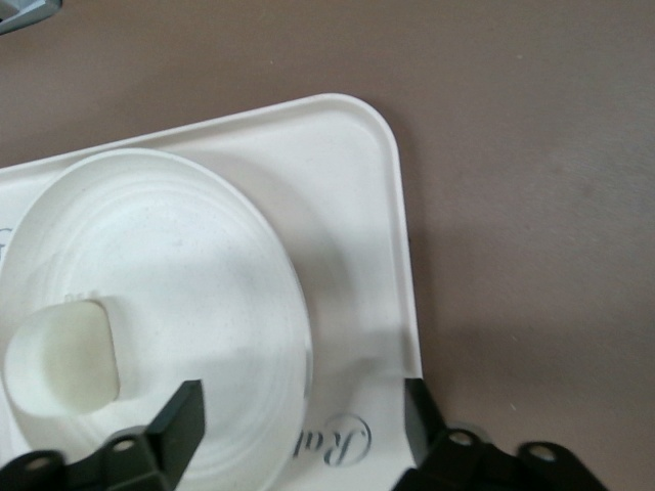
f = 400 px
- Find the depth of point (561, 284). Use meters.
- 0.176 m
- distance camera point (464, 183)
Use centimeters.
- 18.7 cm
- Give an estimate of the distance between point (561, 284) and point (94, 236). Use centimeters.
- 26.1 cm
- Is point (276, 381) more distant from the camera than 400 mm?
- Nope
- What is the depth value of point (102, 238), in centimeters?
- 24.3 cm
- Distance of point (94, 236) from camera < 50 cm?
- Yep
